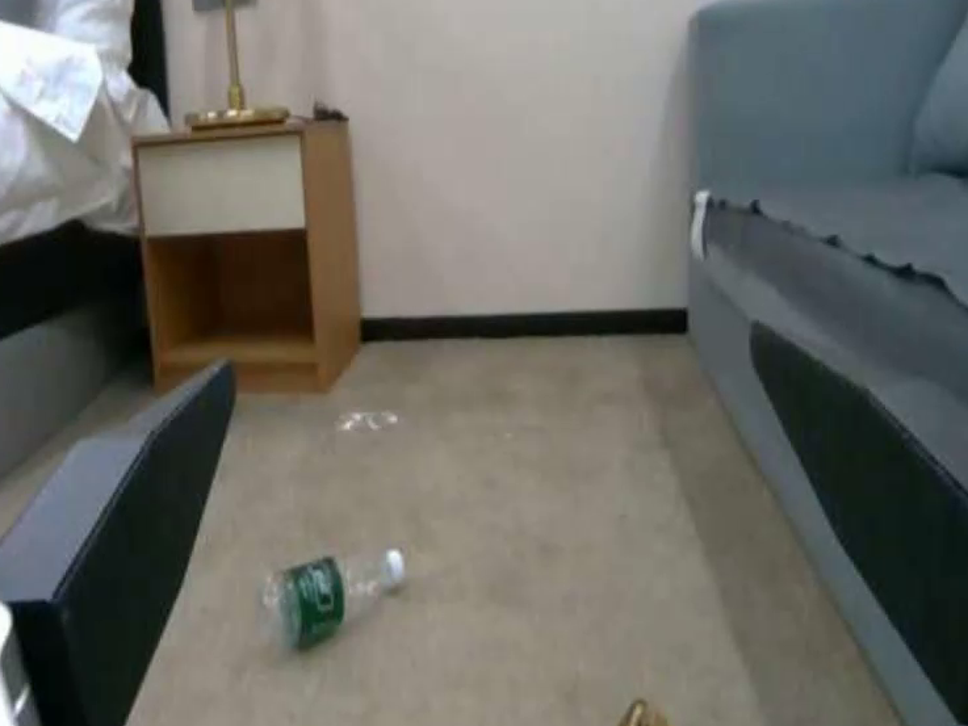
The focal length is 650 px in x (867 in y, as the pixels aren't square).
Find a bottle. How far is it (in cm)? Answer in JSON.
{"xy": [329, 595], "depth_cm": 71.1}
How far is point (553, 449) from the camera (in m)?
1.098
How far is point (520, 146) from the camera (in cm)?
157.5
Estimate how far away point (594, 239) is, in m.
1.582
